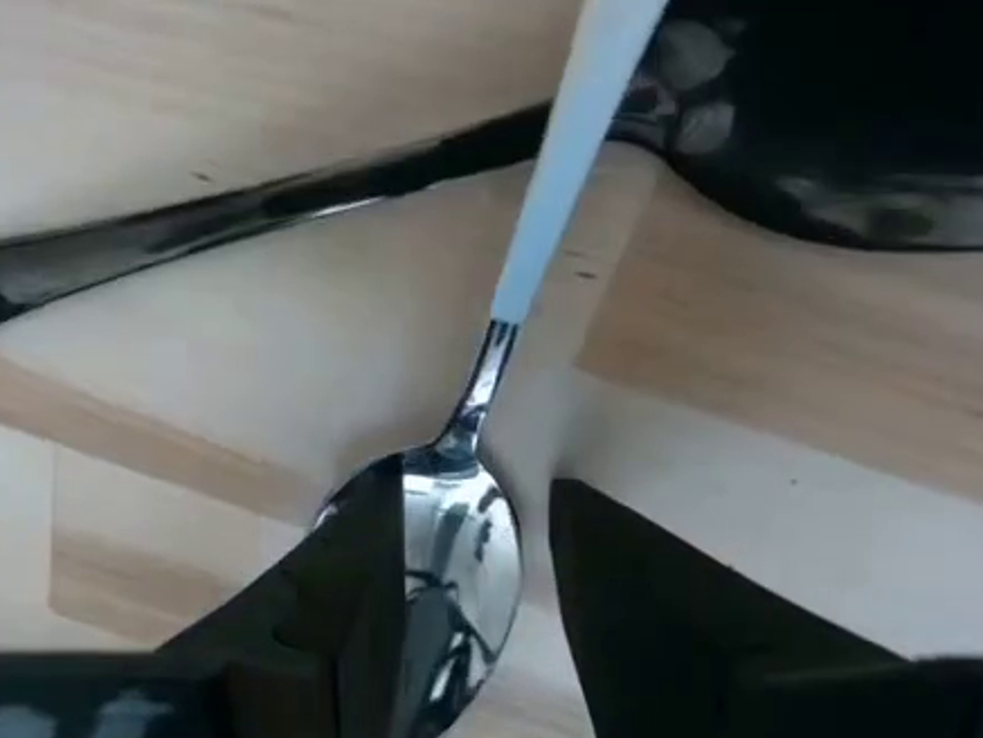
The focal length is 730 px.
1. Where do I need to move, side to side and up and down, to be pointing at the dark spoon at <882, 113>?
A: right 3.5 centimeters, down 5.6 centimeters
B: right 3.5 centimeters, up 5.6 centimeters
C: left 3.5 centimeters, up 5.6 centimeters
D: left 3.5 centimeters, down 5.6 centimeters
B
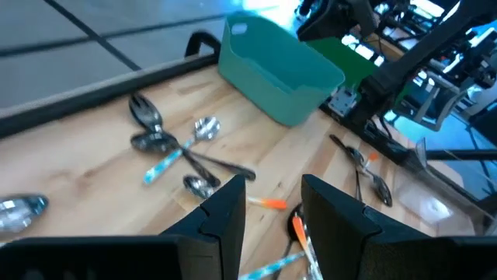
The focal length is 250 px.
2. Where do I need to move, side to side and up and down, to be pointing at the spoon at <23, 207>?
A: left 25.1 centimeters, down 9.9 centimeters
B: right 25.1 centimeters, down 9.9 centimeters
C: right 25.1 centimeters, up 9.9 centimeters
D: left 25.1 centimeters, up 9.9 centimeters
A
